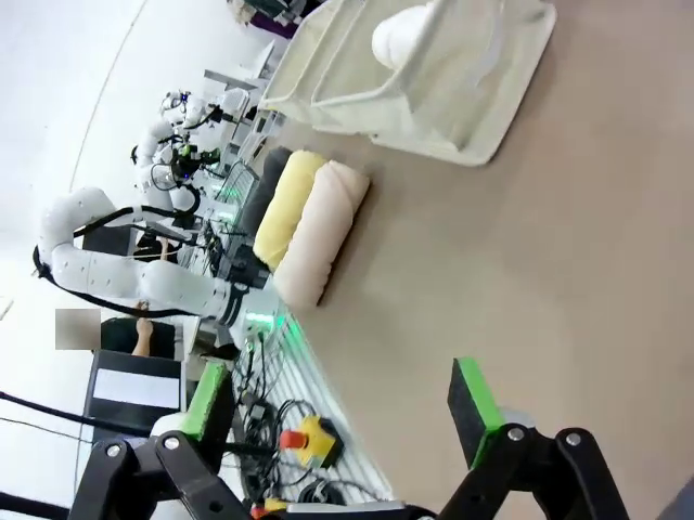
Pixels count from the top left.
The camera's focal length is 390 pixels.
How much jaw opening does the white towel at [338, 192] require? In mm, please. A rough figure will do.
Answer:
66
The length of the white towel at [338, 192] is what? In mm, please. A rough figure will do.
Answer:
213
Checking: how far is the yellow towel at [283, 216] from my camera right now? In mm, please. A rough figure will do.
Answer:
676
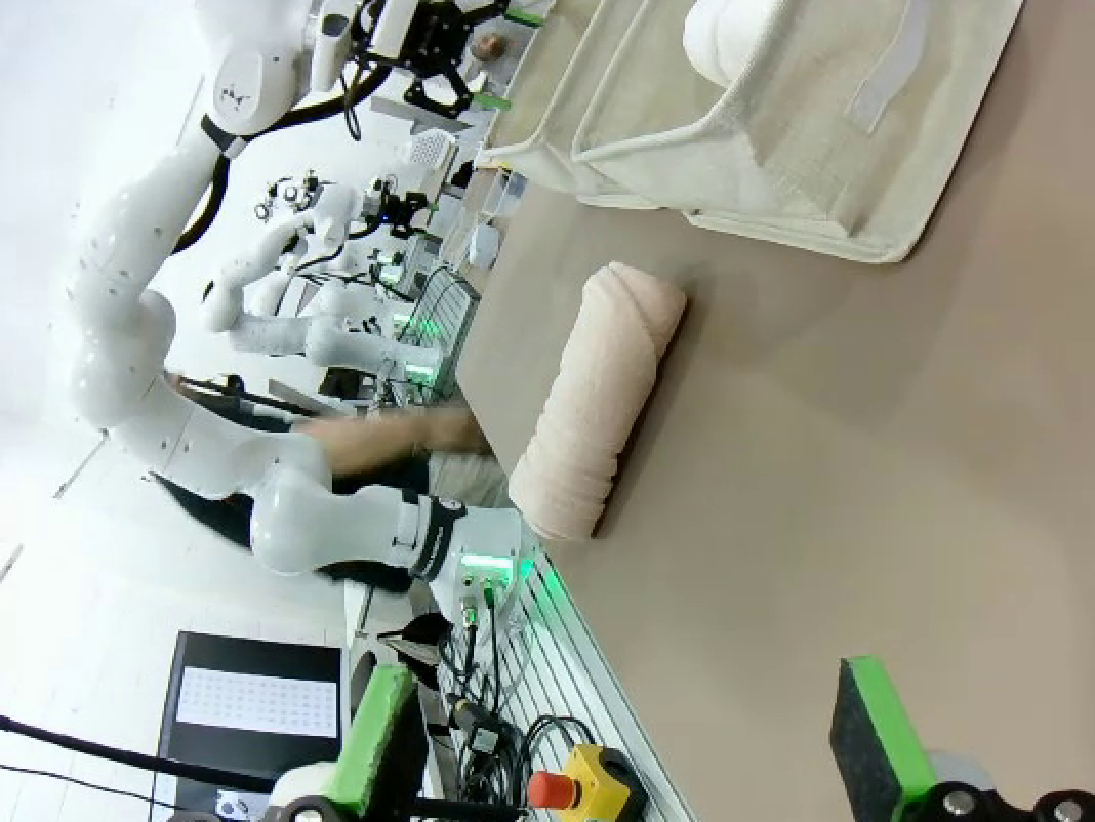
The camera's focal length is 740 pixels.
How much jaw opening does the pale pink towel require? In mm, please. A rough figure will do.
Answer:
66
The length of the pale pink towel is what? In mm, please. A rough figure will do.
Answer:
211
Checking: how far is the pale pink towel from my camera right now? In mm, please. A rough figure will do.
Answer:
552
